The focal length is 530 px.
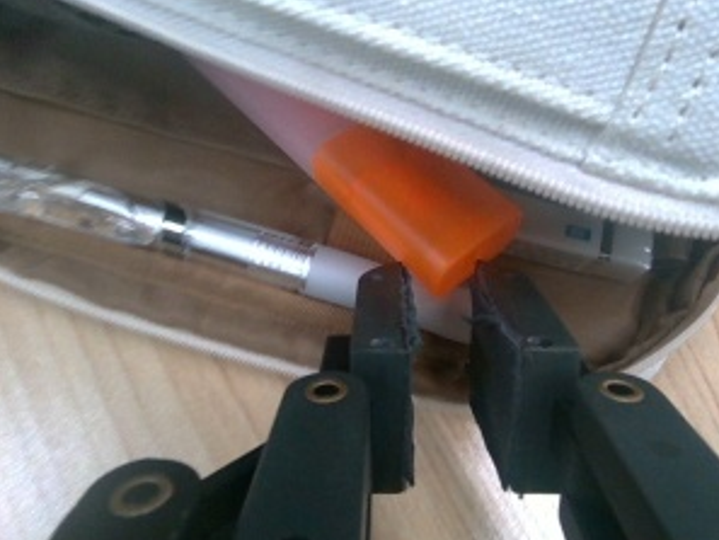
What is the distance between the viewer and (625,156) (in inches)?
2.71

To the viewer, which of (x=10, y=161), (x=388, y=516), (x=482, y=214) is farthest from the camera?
(x=10, y=161)

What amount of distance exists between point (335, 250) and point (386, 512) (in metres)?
0.059

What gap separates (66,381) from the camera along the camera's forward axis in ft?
0.421

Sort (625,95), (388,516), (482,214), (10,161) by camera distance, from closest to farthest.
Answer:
(625,95), (482,214), (388,516), (10,161)

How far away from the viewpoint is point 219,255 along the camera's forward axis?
124 mm

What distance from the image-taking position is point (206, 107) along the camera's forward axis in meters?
0.146

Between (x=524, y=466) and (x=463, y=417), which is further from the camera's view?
(x=463, y=417)

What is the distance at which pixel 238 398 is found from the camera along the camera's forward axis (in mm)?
125

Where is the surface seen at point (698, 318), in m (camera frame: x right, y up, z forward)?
(0.073, -0.010, 0.108)

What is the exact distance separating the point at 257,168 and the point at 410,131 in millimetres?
75

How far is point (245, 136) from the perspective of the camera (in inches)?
5.60

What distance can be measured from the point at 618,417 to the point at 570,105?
40 millimetres

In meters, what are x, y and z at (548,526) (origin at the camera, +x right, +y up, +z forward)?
(0.042, -0.056, 0.112)

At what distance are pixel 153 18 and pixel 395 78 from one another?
42 millimetres

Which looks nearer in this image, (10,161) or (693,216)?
(693,216)

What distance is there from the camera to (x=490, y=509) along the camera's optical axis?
0.374ft

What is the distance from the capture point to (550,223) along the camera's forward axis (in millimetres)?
118

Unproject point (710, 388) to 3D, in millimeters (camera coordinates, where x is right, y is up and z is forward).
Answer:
(85, -29, 121)

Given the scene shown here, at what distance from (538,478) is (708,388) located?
0.247 feet

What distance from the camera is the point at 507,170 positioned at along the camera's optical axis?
0.072m

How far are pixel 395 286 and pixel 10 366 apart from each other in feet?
0.330

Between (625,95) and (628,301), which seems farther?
(628,301)
